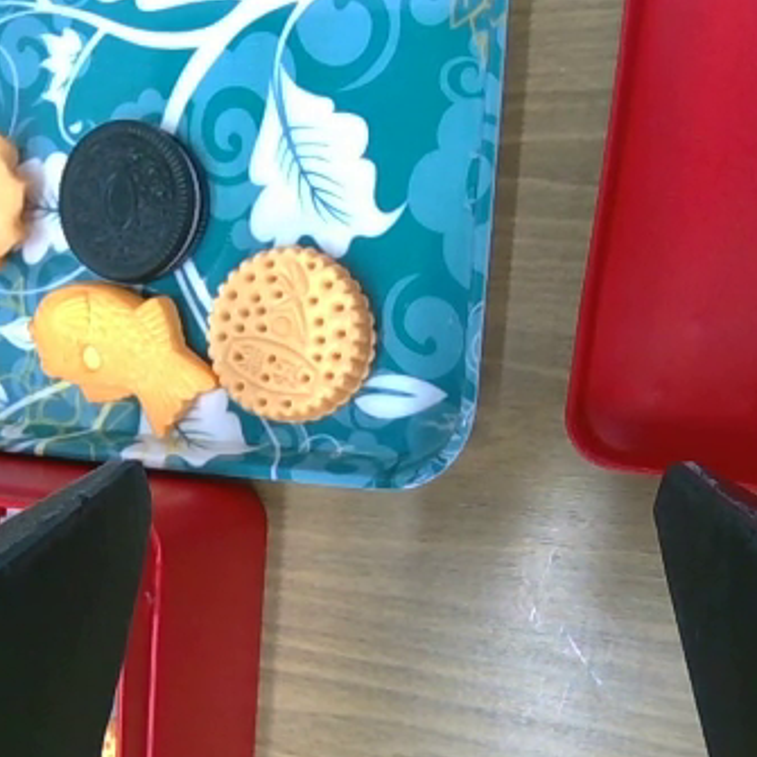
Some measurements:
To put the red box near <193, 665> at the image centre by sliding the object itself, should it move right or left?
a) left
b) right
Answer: b
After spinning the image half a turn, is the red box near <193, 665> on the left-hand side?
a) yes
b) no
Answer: b
